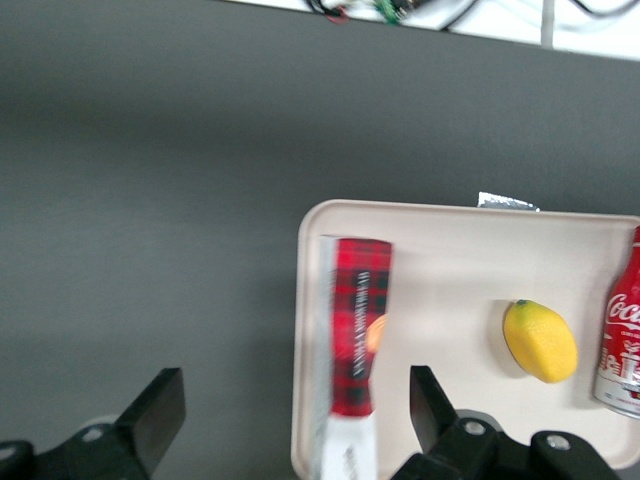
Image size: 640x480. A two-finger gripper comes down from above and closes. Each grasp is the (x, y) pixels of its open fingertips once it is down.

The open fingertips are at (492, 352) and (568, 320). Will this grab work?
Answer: Yes

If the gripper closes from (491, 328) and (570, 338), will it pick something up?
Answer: Yes

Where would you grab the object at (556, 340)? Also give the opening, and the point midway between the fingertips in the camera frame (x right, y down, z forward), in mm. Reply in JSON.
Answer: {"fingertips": [[510, 375], [556, 304]], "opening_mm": 85, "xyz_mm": [209, 94, 382]}

